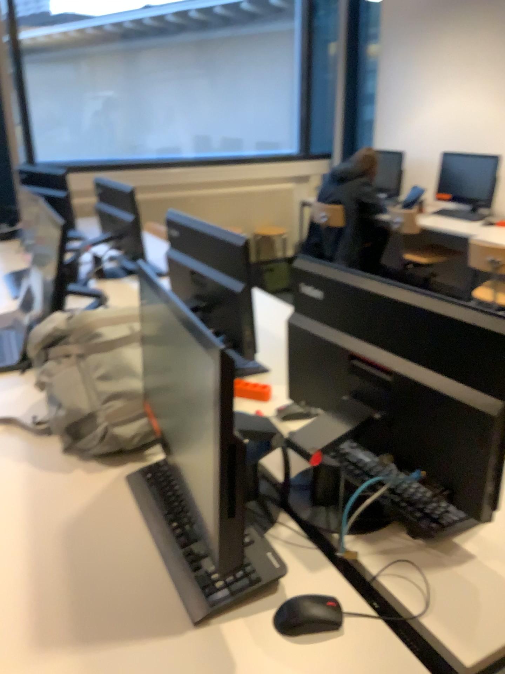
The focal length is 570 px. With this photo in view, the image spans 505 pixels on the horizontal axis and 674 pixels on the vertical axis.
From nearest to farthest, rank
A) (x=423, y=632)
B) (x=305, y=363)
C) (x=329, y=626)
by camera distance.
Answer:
(x=329, y=626) < (x=423, y=632) < (x=305, y=363)

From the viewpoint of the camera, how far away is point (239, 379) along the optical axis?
5.26 feet

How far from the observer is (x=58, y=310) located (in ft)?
6.91

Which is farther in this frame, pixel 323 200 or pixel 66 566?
pixel 323 200

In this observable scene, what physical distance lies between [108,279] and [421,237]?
8.78 feet

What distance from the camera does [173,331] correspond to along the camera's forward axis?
3.20 feet

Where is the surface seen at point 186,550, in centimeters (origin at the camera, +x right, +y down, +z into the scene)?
(-12, 41, 105)

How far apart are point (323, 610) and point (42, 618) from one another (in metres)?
0.46

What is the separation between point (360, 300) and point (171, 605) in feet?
2.19

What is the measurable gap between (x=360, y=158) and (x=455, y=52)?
106 cm

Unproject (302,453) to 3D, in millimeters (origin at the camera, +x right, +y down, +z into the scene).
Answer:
(105, 253, 1167)

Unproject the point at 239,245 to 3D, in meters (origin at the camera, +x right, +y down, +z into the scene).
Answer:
(-0.04, -0.25, 1.65)

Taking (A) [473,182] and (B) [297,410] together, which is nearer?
(B) [297,410]

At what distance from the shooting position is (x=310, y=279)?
127 cm

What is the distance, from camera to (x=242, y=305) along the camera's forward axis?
1701mm

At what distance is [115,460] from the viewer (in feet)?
4.51

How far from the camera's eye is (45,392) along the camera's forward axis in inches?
58.0

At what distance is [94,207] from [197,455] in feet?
7.44

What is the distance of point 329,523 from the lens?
1.12m

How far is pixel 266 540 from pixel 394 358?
43 centimetres

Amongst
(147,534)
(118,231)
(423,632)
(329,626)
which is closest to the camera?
(329,626)

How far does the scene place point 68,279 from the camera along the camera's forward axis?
264 centimetres
